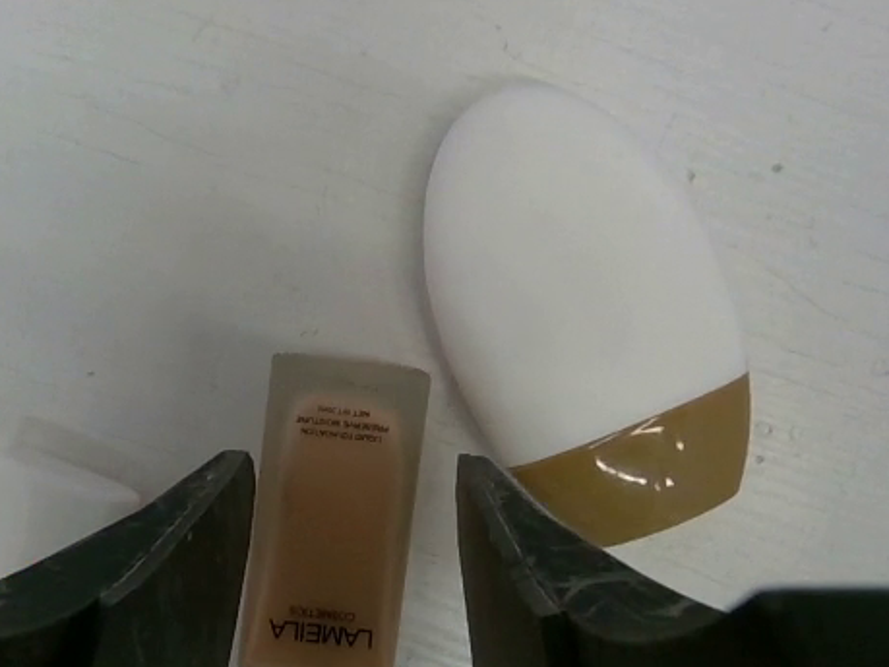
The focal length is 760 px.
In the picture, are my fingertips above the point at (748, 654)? yes
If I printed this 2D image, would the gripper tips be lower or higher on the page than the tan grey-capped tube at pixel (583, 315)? lower
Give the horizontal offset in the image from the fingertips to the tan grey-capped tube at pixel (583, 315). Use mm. 47 mm to the right
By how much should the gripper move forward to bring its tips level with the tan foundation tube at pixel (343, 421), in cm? 0.7 cm
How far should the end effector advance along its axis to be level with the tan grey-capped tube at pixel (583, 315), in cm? 2.8 cm
